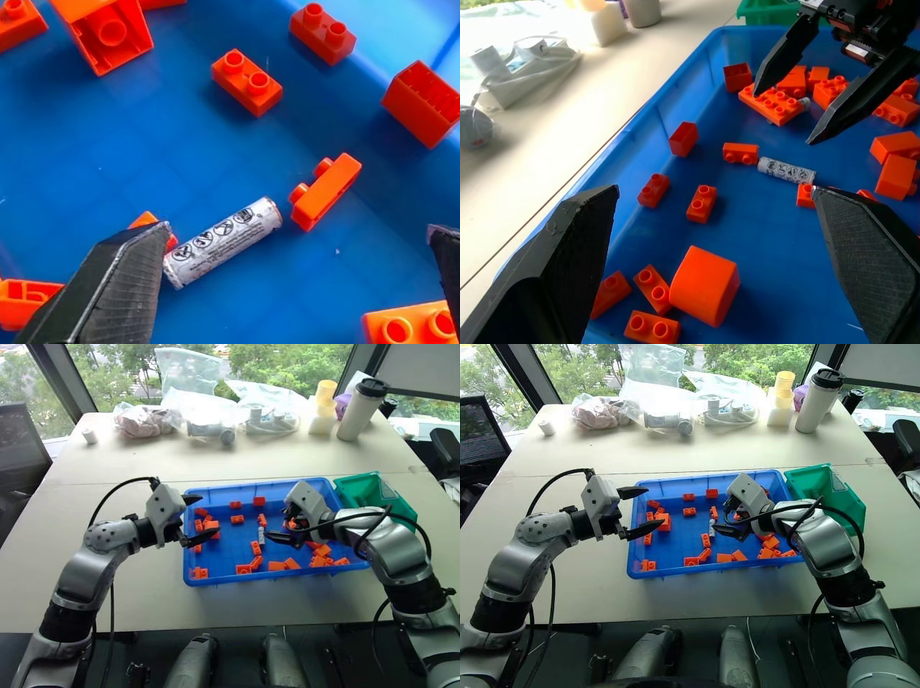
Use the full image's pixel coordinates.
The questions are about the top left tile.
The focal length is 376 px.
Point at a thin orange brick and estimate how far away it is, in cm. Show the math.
Location: (325, 191)
Endpoints: (294, 219), (350, 156)
Apparent size = sqrt((350 - 294)^2 + (219 - 156)^2) = 84 px
Physical size: about 3.3 cm
Distance from the camera = focal length * physical size / apparent size = 376 * 3.3 / 84 = 14.8 cm
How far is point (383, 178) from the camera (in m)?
0.155
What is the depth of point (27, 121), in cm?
16.4
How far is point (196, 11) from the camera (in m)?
0.189
